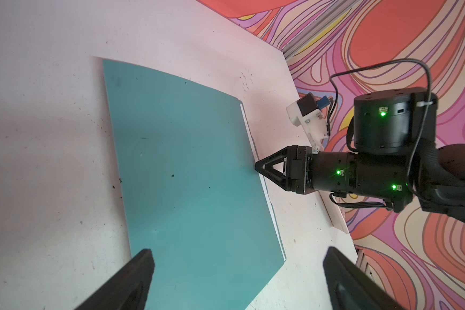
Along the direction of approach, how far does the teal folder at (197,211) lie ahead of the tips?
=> 123 millimetres
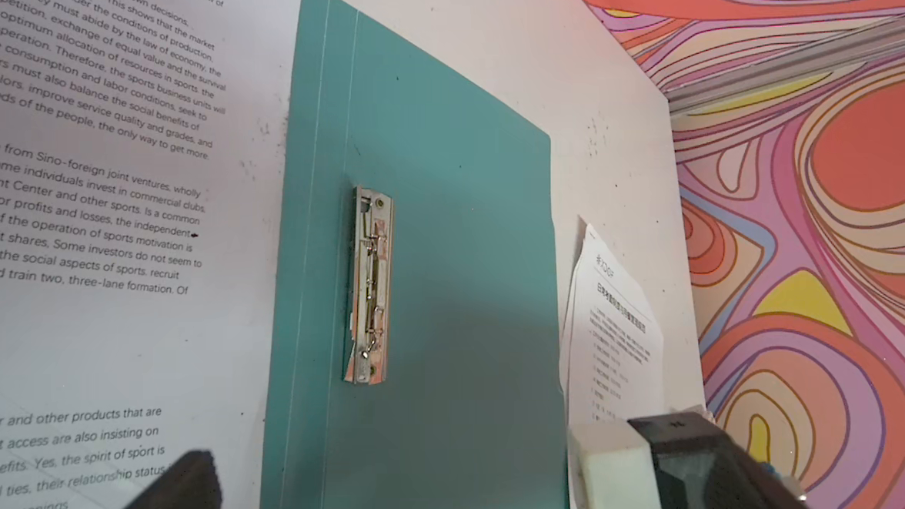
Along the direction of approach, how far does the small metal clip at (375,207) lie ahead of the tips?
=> 201 millimetres
